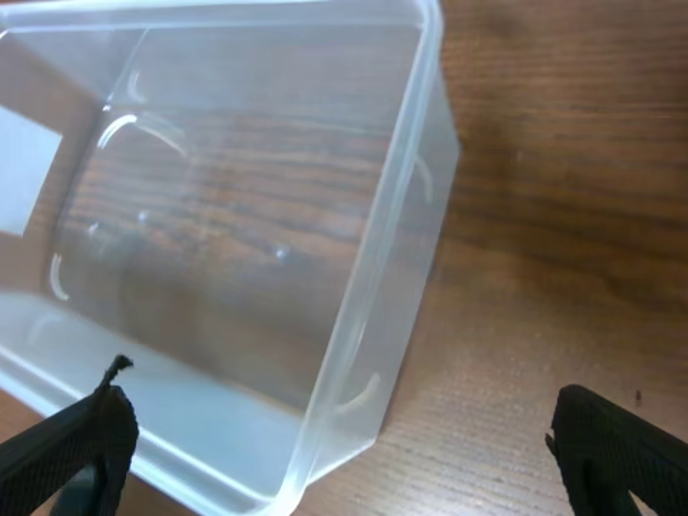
| closer to viewer the point at (154, 126) vs the point at (682, 447) | point at (682, 447) |
| the point at (83, 91) camera distance (inches) | 13.2 |
| viewer distance to the point at (72, 178) (inches) | 13.7 |
| the point at (548, 274) distance from lens (inches) | 8.2 |
| lens-to-point at (538, 281) distance (inches) | 8.2 |
| the point at (381, 113) distance to camera (inches) | 10.1 |
